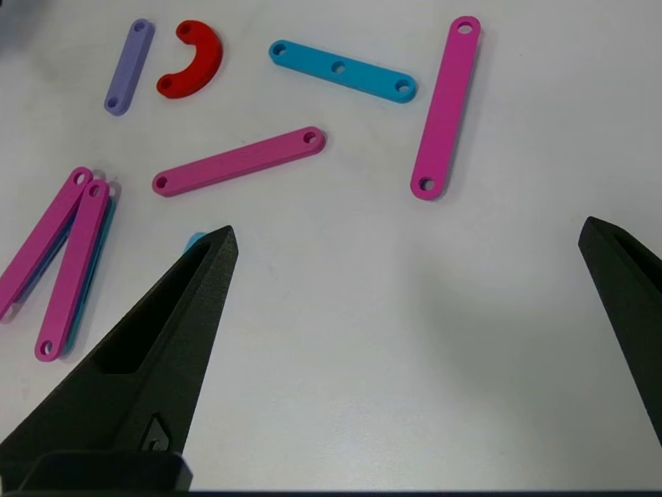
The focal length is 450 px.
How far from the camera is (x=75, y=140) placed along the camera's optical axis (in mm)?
380

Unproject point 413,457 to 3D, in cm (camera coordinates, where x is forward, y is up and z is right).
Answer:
(23.3, -11.1, 4.4)

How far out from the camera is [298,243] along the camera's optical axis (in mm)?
292

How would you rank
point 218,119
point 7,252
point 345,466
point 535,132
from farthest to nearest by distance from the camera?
1. point 7,252
2. point 218,119
3. point 535,132
4. point 345,466

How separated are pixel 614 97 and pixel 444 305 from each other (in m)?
0.164

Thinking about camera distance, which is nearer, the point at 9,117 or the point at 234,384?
the point at 234,384

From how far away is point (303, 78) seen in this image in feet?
1.081

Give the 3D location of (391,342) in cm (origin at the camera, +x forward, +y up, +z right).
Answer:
(25.5, -5.4, 3.5)

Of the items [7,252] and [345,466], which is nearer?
[345,466]

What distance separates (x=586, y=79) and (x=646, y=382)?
9.41 inches

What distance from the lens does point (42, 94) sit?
0.408 m

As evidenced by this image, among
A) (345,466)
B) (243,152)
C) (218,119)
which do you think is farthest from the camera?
(218,119)

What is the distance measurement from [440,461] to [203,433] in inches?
5.52

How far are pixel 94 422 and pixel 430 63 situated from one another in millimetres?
294

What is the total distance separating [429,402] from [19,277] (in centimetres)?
29.8

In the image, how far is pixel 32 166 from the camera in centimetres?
38.6

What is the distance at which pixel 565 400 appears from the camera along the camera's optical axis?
219mm

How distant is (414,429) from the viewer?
0.237 metres

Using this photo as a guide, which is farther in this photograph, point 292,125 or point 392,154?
point 292,125

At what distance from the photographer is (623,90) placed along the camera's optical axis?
256 mm

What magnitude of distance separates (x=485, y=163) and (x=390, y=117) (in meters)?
0.072

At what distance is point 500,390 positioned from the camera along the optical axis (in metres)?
0.229

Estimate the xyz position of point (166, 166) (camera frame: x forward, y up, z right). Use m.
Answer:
(0.343, 0.061, -0.120)
